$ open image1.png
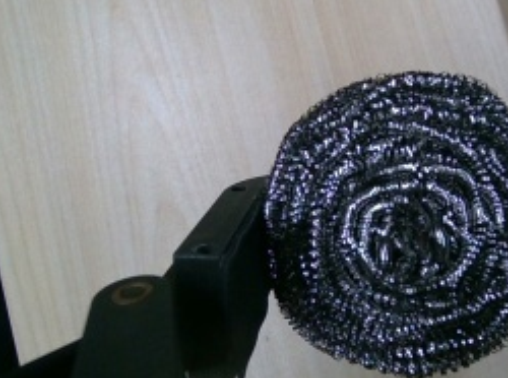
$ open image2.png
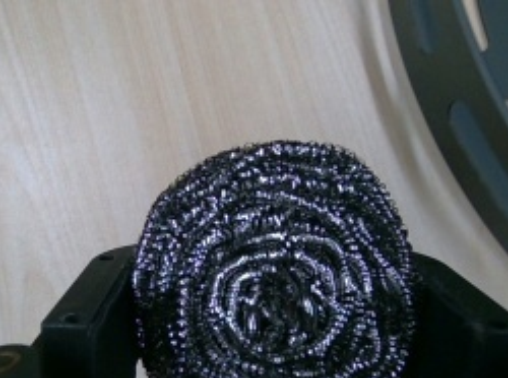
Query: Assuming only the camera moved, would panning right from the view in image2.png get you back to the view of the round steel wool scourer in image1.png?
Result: no
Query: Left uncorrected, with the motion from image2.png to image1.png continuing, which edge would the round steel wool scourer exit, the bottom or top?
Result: top
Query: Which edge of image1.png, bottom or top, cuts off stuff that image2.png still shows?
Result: top
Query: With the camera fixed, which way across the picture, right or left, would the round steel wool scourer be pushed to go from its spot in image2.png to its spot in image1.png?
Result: right
